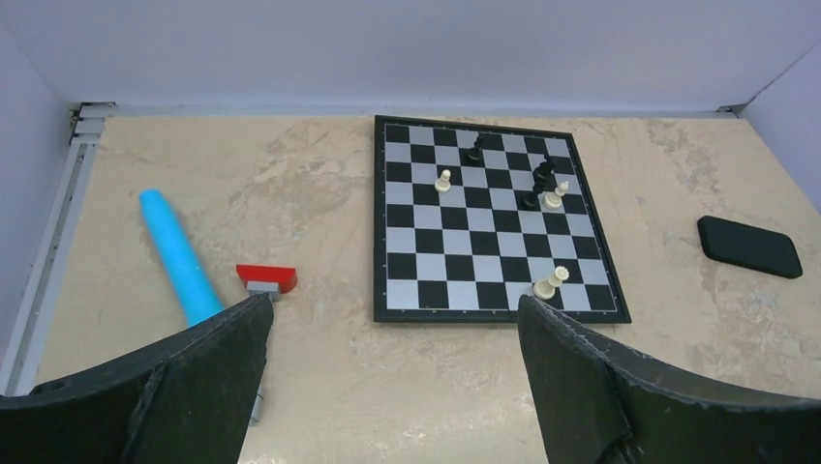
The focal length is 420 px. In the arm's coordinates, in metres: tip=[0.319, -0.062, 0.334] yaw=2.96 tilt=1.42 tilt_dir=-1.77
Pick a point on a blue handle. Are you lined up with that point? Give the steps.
Blue handle: pixel (179, 256)
Going straight down, the gripper lands at: (356, 431)
Gap right in the picture ≈ -0.202 m
Gap up in the picture ≈ 0.160 m
Picture right, in the arm's axes = (cos(yaw), sin(yaw)) = (cos(2.96), sin(2.96)) = (-0.984, 0.181)
Picture up, in the arm's axes = (-sin(yaw), cos(yaw)) = (-0.181, -0.984)
Move = gap right · picture right + gap up · picture up = -0.202 · (-0.984, 0.181) + 0.160 · (-0.181, -0.984) = (0.170, -0.194) m
Target = tip + move = (0.319, -0.062) + (0.170, -0.194) = (0.489, -0.256) m
Distance to move = √(0.170² + (-0.194)²) = 0.258 m
Lined up (within 0.02 m)? 0.258 ≥ 0.02, so no
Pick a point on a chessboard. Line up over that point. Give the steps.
Chessboard: pixel (484, 232)
Going straight down, the gripper lands at: (356, 431)
Gap right in the picture ≈ 0.145 m
Gap up in the picture ≈ 0.236 m
Picture right, in the arm's axes = (cos(yaw), sin(yaw)) = (cos(2.96), sin(2.96)) = (-0.984, 0.181)
Picture up, in the arm's axes = (-sin(yaw), cos(yaw)) = (-0.181, -0.984)
Move = gap right · picture right + gap up · picture up = 0.145 · (-0.984, 0.181) + 0.236 · (-0.181, -0.984) = (-0.185, -0.206) m
Target = tip + move = (0.319, -0.062) + (-0.185, -0.206) = (0.134, -0.268) m
Distance to move = √((-0.185)² + (-0.206)²) = 0.277 m
Lined up before the move (within 0.02 m)? 0.277 ≥ 0.02, so no
